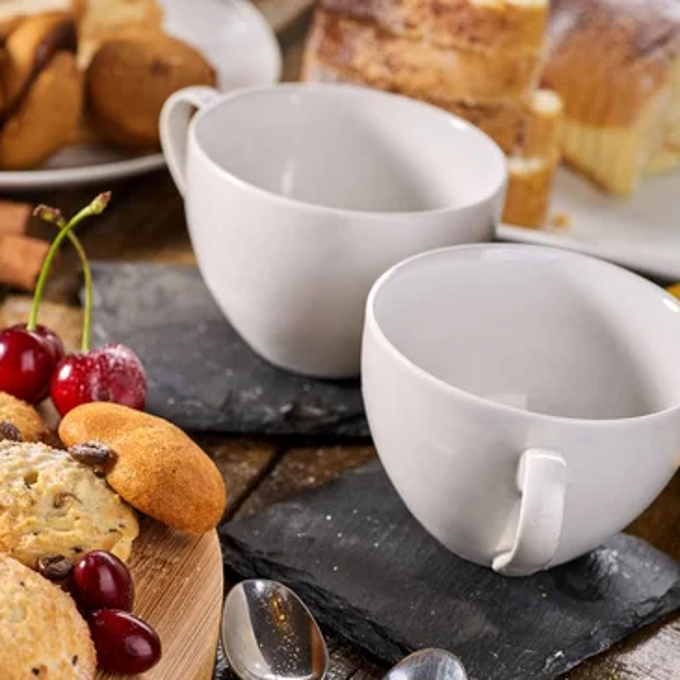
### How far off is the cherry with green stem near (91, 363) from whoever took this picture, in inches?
23.8 inches

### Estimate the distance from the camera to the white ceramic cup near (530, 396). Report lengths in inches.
24.7 inches

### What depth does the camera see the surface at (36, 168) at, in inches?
30.7 inches

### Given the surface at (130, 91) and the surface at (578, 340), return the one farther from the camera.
the surface at (130, 91)

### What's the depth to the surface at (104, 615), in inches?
20.3 inches

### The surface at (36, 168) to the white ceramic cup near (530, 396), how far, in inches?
9.3 inches

